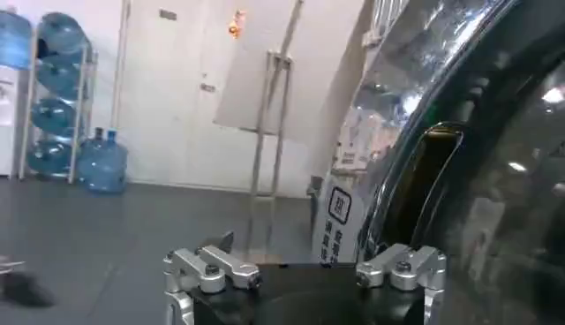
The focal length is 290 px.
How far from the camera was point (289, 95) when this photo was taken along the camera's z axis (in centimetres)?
145.6

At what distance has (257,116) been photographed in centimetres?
141.2

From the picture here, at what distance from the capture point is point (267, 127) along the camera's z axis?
144.8 cm
